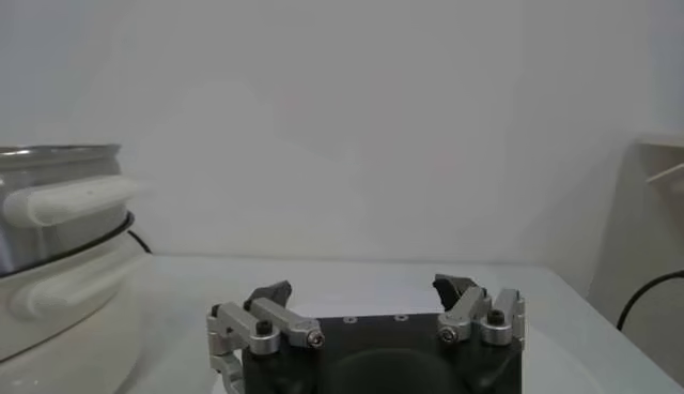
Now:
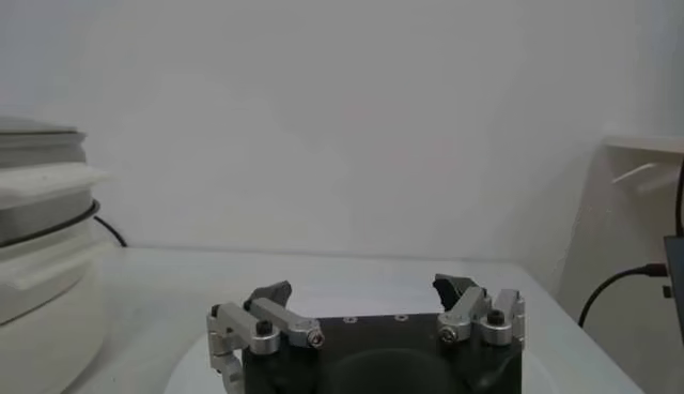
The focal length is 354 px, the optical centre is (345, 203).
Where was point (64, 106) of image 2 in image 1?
[90, 118]
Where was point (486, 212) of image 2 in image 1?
[514, 215]
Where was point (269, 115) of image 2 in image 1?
[292, 122]
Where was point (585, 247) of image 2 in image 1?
[617, 250]
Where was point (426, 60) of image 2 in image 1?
[450, 63]
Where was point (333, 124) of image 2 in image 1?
[357, 130]
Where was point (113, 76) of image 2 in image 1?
[138, 88]
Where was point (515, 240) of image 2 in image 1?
[544, 243]
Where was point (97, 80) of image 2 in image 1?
[122, 92]
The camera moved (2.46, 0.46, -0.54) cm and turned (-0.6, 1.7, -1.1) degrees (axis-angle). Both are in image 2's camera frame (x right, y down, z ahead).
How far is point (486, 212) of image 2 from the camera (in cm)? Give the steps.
Match in image 1: (514, 215)
Lens distortion: small
Corrected for the turn = (514, 215) rotated by (0.6, -1.7, 1.1) degrees = (501, 214)
Shift in x = 501 - 486 = 15 px
Pixels from centre = 501 - 345 = 156 px
Depth = (focal length * move right - pixels from centre * move ahead) / shift = (354 * 2.46 - 156 * (-0.54)) / 15 = (870.84 - (-84.24)) / 15 = 955.08 / 15 = 63.7 cm
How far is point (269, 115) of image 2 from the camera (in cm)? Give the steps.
Match in image 1: (292, 122)
Lens distortion: small
Corrected for the turn = (292, 122) rotated by (0.6, -1.7, 1.1) degrees = (283, 117)
Shift in x = 283 - 269 = 14 px
Pixels from centre = 283 - 345 = -62 px
Depth = (focal length * move right - pixels from centre * move ahead) / shift = (354 * 2.46 - (-62) * (-0.54)) / 14 = (870.84 - 33.48) / 14 = 837.36 / 14 = 59.8 cm
